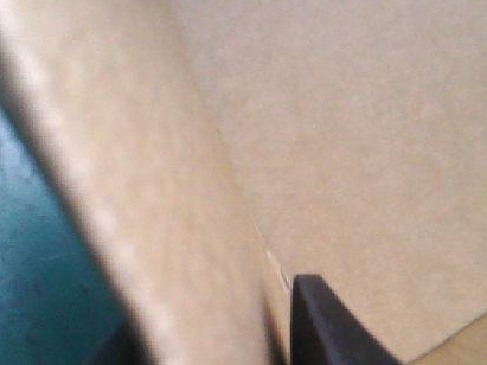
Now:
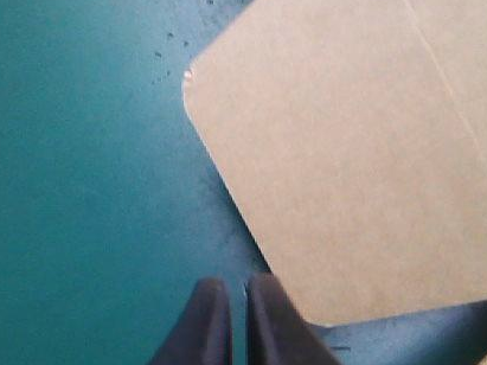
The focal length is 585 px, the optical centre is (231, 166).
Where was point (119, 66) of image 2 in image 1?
out of view
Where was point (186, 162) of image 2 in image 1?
out of view
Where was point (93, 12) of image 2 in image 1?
out of view
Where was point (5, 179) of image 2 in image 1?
out of view
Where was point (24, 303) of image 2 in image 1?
out of view
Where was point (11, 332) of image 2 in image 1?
out of view
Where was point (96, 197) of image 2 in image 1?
out of view
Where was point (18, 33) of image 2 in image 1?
out of view
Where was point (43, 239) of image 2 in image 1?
out of view
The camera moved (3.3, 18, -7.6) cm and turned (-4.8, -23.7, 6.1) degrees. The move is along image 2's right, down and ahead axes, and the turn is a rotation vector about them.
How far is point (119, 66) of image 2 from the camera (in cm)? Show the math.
Match in image 1: out of view, so can't triangulate
Estimated depth ≈ 31.0 cm
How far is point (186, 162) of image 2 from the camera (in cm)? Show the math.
Match in image 1: out of view, so can't triangulate
Estimated depth ≈ 29.6 cm
